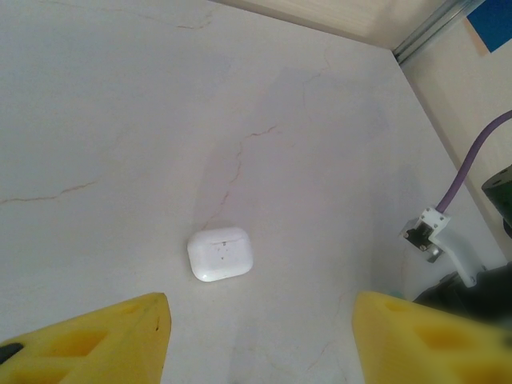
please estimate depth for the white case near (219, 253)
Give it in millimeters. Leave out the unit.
272

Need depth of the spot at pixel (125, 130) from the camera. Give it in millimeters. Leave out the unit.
302

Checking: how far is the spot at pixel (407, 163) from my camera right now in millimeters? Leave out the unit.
529

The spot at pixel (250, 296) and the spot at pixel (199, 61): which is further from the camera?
spot at pixel (199, 61)

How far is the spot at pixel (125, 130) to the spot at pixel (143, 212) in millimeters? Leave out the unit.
86

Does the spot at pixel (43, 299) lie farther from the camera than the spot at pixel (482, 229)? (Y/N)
N

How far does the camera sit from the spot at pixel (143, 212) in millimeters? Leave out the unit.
277

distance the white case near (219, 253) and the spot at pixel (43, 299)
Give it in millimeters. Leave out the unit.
131

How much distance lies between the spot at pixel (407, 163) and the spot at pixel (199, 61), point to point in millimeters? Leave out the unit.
373

